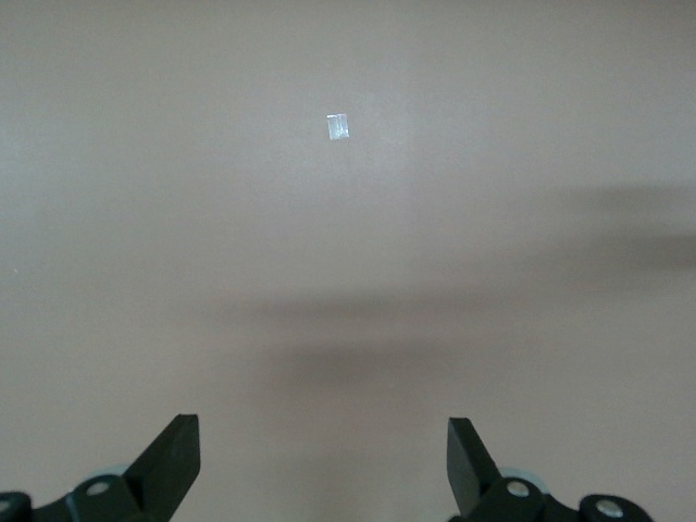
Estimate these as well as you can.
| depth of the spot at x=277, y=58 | 51.5 centimetres |
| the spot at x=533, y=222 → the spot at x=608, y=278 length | 12.7 centimetres |
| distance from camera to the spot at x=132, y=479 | 11.4 centimetres |
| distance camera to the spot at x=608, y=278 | 54.9 centimetres |
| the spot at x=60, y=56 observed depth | 52.1 centimetres |
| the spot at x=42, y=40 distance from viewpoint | 51.8 centimetres |
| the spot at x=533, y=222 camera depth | 54.0 centimetres |
